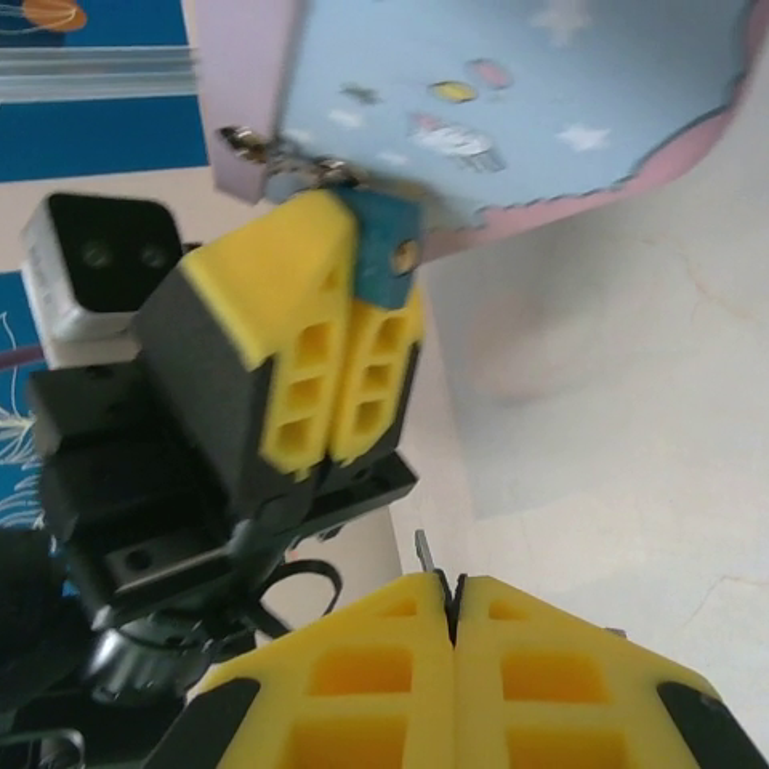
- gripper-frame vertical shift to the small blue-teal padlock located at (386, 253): 35 mm up
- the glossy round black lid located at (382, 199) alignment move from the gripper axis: can't see any glossy round black lid
